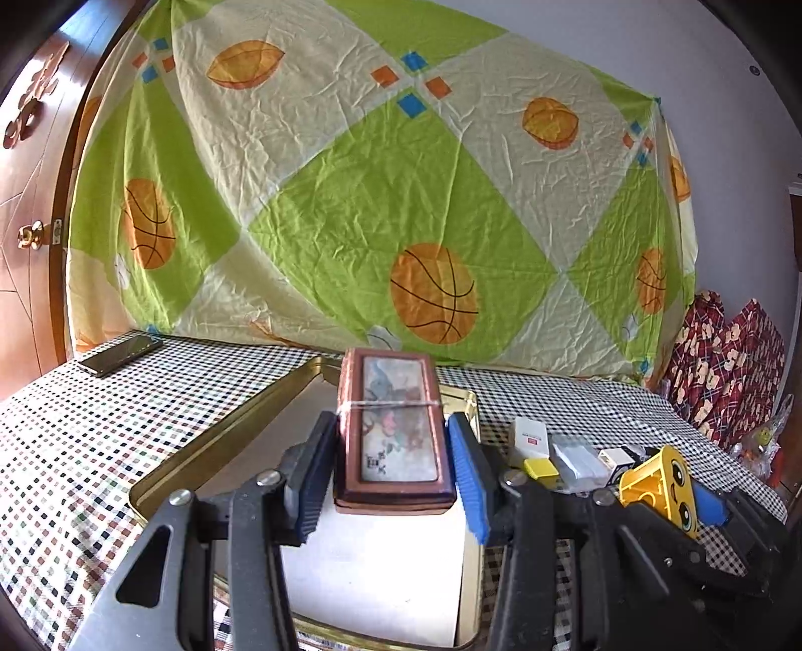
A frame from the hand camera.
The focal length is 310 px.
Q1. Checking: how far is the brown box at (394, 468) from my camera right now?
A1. around 9.9 cm

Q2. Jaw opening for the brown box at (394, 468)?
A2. around 3.8 cm

